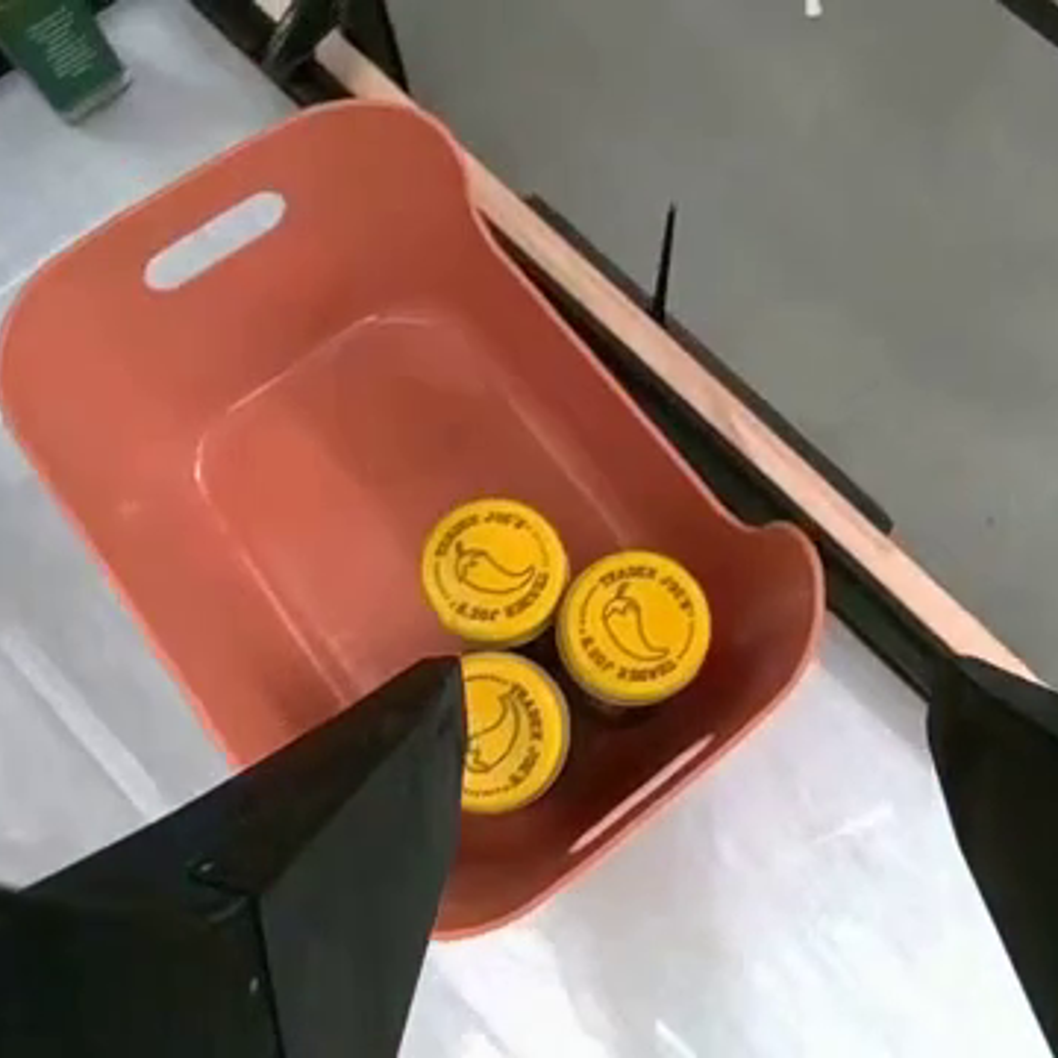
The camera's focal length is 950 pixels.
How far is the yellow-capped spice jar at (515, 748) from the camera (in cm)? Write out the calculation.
Real size: about 4.7 cm
Edge pixels: (515, 656), (515, 809)
Apparent size = 809 - 656 = 153 px
Depth = focal length * real size / apparent size = 950 * 4.7 / 153 = 29.2 cm
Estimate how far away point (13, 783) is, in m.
0.399
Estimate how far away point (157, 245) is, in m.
0.355
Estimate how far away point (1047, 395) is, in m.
1.484
